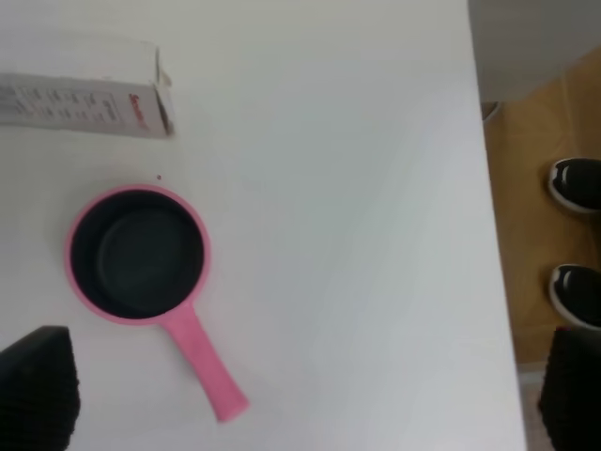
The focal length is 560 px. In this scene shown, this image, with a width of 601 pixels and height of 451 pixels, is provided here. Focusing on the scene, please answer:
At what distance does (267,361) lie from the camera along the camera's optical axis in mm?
402

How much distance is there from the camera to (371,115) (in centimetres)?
43.5

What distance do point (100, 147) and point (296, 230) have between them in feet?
0.502

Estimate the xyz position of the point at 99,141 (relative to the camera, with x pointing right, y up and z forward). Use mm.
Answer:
(-143, 63, 408)

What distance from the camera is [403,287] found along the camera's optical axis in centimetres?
41.9

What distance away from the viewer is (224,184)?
41.5 cm

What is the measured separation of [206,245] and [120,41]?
5.10 inches

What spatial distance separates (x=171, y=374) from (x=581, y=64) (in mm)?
1178

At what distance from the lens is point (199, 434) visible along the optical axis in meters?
0.390

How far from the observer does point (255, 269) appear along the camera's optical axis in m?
0.410

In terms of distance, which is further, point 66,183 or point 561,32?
point 561,32

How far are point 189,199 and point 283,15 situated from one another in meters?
0.160

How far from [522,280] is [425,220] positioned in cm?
80.4

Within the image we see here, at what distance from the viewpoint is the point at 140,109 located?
36.5 centimetres

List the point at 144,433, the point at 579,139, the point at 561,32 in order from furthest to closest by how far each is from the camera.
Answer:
1. the point at 579,139
2. the point at 561,32
3. the point at 144,433

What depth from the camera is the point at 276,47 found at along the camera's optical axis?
434 millimetres

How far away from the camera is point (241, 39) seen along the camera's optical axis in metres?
0.432

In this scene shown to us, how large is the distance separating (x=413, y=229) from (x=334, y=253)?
2.48 inches

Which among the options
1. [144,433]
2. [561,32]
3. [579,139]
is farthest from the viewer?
[579,139]

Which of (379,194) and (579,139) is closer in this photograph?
(379,194)

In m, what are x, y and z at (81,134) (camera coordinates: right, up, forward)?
(-0.155, 0.067, 0.406)

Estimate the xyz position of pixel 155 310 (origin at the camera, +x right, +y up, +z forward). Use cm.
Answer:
(-9.9, -5.7, 39.4)
